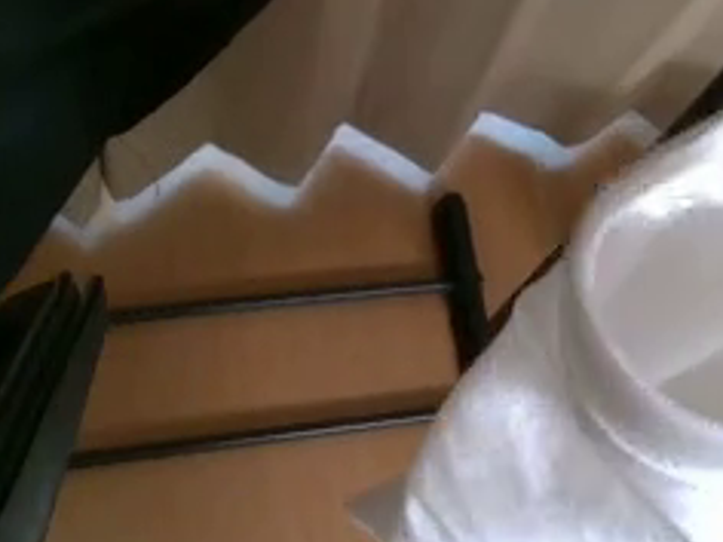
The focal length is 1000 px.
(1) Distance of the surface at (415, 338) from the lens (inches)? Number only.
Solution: 48.4
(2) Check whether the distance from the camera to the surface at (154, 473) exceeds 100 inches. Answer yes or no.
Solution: No
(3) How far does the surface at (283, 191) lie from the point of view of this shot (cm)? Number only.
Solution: 129.1
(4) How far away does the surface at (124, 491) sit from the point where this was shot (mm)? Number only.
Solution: 1106
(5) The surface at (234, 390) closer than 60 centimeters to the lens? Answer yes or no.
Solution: No
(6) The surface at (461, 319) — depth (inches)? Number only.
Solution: 48.7
